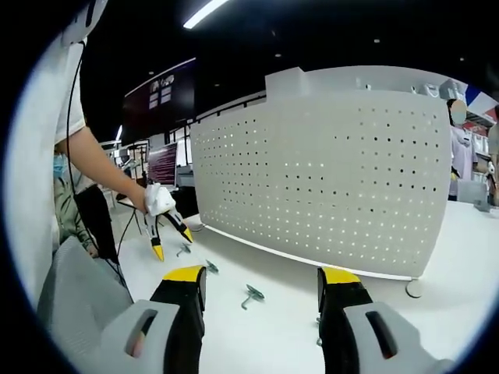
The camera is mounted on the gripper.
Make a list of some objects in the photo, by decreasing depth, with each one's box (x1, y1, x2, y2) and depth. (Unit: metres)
1. large black screen: [122, 59, 195, 144], 0.624 m
2. white pegboard: [192, 90, 451, 277], 0.263 m

